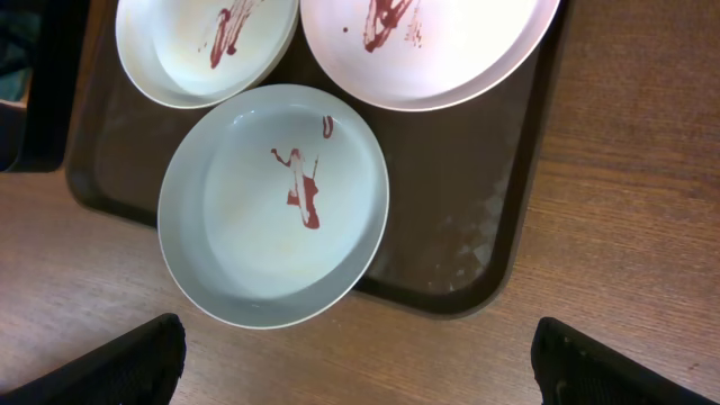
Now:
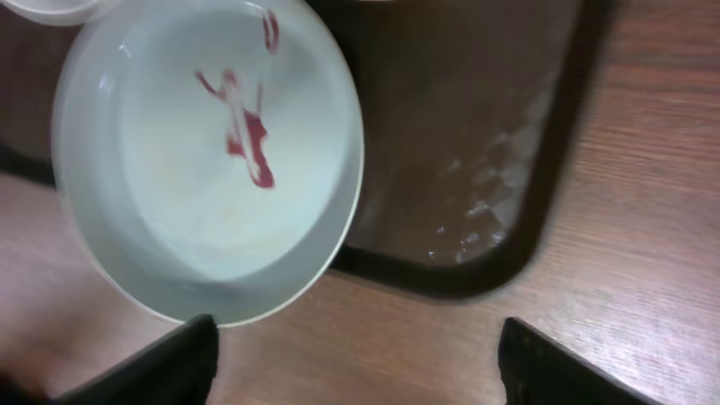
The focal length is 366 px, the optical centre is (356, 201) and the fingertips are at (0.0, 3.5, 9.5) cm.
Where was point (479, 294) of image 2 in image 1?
[466, 312]
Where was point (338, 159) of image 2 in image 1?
[368, 211]
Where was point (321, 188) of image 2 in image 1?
[354, 231]
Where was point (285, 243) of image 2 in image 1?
[321, 271]
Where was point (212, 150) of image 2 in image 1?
[274, 201]
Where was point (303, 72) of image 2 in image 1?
[347, 154]
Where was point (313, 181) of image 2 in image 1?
[348, 225]
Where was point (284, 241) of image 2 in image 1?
[321, 269]
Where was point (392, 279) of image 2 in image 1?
[400, 305]
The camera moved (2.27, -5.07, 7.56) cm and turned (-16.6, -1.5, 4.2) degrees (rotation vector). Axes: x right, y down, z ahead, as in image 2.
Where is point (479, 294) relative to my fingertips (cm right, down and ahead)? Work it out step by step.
In image 1: (466, 312)
Lens distortion: small
With the camera's turn undone = (466, 312) rotated by (16.6, 1.5, -4.2) degrees = (476, 195)
Parallax in y = 195 - 294 = -99 px
Pixels from centre = 195 - 201 = -6 px
Depth = (focal length * move down - pixels from centre * move ahead) / parallax = (366 * (-5.07) - (-6) * 7.56) / (-99) = (-1855.62 - (-45.36)) / (-99) = -1810.26 / (-99) = 18.3 cm
Right of the camera = (x - centre x) * depth / focal length = (479 - 356) * 18.3 / 366 = 6.2 cm
Down from the camera = (y - centre y) * depth / focal length = (294 - 201) * 18.3 / 366 = 4.7 cm
From the fingertips = (right, down, depth) - fingertips = (6.2, 4.7, 18.3) - (0.0, 3.5, 9.5) = (6.2, 1.2, 8.8) cm
Would closing now pinch that exact spot? no
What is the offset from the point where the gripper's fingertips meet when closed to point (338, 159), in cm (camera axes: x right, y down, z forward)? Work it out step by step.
In image 1: (368, 211)
Lens distortion: small
With the camera's turn undone = (368, 211) rotated by (16.6, 1.5, -4.2) degrees = (375, 101)
Parallax in y = 101 - 159 = -58 px
Pixels from centre = 101 - 201 = -100 px
Depth = (focal length * move down - pixels from centre * move ahead) / parallax = (366 * (-5.07) - (-100) * 7.56) / (-58) = (-1855.62 - (-756)) / (-58) = -1099.62 / (-58) = 19.0 cm
Right of the camera = (x - centre x) * depth / focal length = (338 - 356) * 19.0 / 366 = -0.9 cm
Down from the camera = (y - centre y) * depth / focal length = (159 - 201) * 19.0 / 366 = -2.2 cm
From the fingertips = (right, down, depth) - fingertips = (-0.9, -2.2, 19.0) - (0.0, 3.5, 9.5) = (-0.9, -5.7, 9.5) cm
Would closing now pinch that exact spot? no
